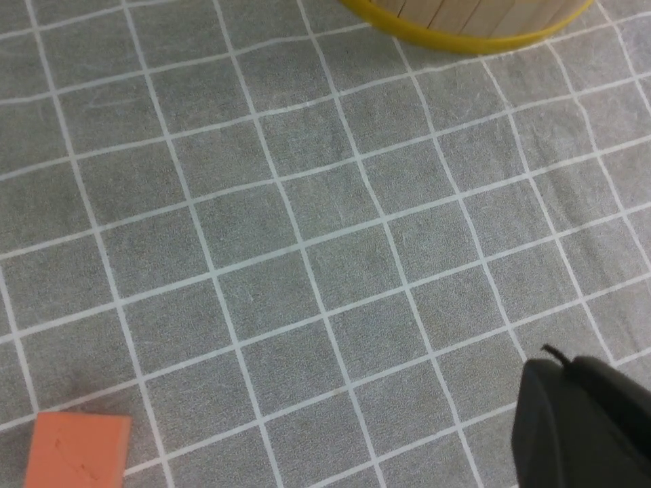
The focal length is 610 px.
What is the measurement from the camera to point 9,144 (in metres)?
0.32

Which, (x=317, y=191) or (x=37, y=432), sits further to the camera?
(x=317, y=191)

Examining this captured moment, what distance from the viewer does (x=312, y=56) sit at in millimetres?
364

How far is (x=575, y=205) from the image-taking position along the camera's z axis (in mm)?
372

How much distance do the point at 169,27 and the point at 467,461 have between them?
289 mm

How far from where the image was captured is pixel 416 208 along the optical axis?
0.35 meters

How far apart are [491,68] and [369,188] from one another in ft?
0.39

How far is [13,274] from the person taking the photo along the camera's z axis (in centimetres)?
30.0

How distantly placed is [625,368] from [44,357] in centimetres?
31.0

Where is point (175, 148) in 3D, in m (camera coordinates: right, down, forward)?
(-0.081, -0.052, 0.333)

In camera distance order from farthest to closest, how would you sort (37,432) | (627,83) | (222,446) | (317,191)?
(627,83) → (317,191) → (222,446) → (37,432)

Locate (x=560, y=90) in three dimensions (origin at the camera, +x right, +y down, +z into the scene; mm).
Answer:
(150, -98, 394)

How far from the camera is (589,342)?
0.35 m

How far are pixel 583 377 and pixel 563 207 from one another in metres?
0.29

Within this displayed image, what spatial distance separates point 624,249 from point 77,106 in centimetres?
32.4

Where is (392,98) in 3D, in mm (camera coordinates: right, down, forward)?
(40, -87, 367)

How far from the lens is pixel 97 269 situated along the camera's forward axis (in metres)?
0.31

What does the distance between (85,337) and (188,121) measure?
12.7 cm

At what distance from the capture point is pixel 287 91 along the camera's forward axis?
1.165ft

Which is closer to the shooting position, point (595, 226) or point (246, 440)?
point (246, 440)

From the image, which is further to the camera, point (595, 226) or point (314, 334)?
point (595, 226)

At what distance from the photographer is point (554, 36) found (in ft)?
1.33

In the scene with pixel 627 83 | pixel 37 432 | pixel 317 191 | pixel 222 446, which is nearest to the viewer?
pixel 37 432
